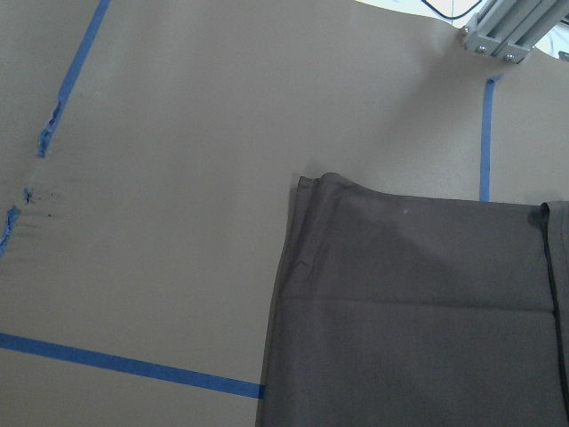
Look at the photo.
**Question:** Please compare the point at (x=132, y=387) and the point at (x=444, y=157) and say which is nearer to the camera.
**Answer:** the point at (x=132, y=387)

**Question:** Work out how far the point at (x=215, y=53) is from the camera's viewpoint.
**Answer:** 15.8 in

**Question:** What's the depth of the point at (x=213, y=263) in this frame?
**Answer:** 13.4 in

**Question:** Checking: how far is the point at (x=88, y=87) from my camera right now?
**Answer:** 14.6 in

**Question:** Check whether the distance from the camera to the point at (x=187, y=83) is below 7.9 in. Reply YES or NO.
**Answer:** NO

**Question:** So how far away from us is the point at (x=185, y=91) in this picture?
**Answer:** 15.1 in

